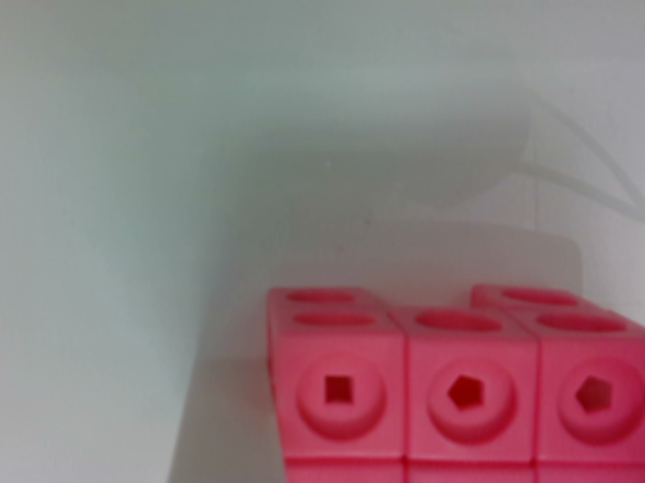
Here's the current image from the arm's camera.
The real width of the pink block at pixel (471, 358) is roughly 2cm.
The camera's distance to the pink block at pixel (471, 358) comes out to 12cm.
